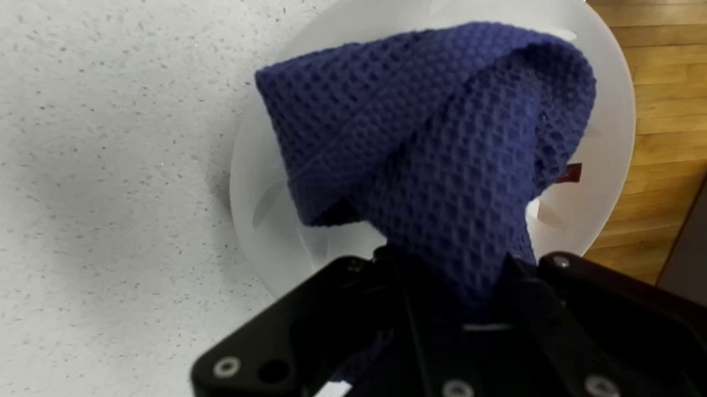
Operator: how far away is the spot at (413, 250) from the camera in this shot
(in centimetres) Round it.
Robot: 12cm, roughly.
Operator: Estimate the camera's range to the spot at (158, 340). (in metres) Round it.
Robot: 0.31m or so.
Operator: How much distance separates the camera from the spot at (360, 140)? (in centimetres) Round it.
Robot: About 12cm from the camera.
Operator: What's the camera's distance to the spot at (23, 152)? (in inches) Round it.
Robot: Its depth is about 9in.
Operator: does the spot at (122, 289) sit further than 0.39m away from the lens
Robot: no
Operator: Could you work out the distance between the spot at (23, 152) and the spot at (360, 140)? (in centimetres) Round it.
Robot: It comes to 22cm.
